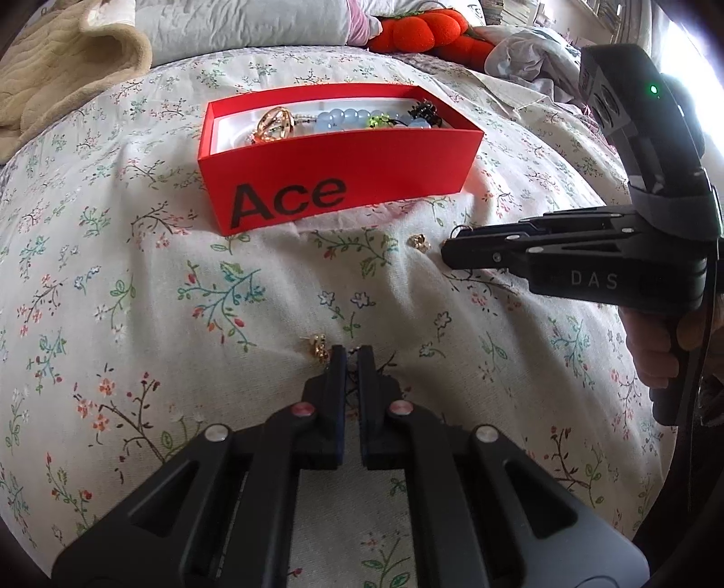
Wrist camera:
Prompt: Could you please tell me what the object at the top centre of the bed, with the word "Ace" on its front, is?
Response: It is an open box holding some jewellery.

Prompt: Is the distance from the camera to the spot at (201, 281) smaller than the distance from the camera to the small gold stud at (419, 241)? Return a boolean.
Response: true

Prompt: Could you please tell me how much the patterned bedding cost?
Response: I'm sorry, but the photo can't show what the bedding cost.

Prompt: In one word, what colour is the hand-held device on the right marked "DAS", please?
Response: Black

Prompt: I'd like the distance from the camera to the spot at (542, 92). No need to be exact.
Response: Close to 18 inches.

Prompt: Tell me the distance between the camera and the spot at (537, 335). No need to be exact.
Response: That's 5 inches.

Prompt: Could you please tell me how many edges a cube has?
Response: Twelve edges

